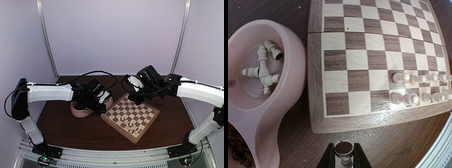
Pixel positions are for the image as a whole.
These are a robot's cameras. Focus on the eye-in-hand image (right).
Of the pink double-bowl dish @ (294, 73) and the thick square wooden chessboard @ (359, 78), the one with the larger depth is the thick square wooden chessboard.
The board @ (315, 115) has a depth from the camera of 15.2 centimeters.
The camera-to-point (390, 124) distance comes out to 16.4 centimeters.
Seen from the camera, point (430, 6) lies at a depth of 19.5 centimeters.
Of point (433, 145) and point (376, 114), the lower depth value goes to point (376, 114).
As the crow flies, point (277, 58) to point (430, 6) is 36.6 centimeters.
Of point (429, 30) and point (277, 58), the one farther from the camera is point (429, 30).
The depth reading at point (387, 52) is 16.8 centimeters.
